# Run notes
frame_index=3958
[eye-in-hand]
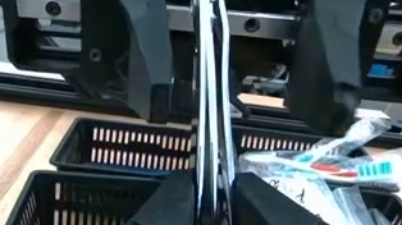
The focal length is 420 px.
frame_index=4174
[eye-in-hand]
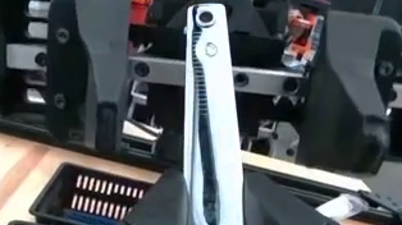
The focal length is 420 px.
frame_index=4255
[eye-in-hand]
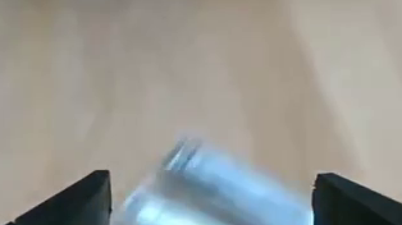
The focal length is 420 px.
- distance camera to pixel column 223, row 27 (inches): 9.3
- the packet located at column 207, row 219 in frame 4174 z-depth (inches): 3.6
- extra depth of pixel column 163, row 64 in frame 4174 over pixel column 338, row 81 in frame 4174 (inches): 1.4
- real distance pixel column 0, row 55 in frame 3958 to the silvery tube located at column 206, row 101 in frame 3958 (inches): 138.5
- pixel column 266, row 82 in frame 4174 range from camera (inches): 6.6
